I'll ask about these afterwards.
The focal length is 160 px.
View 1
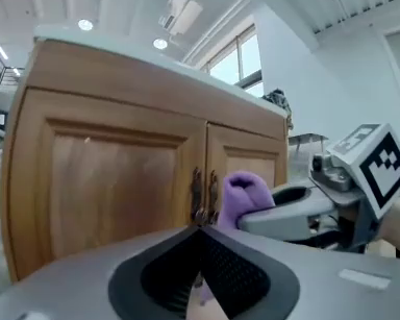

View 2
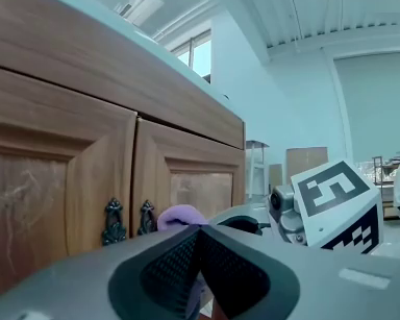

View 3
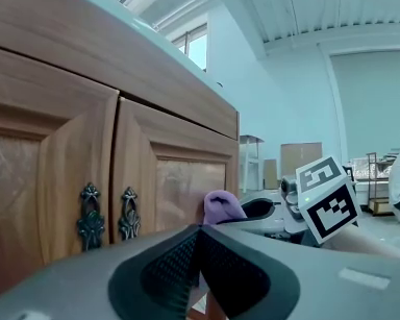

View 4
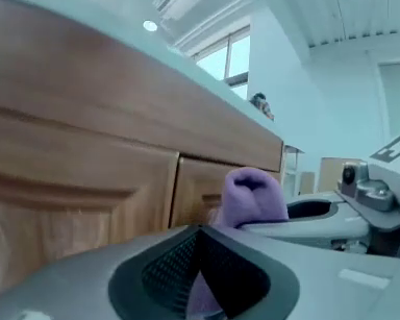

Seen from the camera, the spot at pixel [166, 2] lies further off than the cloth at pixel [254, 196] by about 3.126m.
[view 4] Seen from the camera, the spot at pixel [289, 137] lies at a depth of 2.480m.
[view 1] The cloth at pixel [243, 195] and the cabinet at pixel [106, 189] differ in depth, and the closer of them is the cloth.
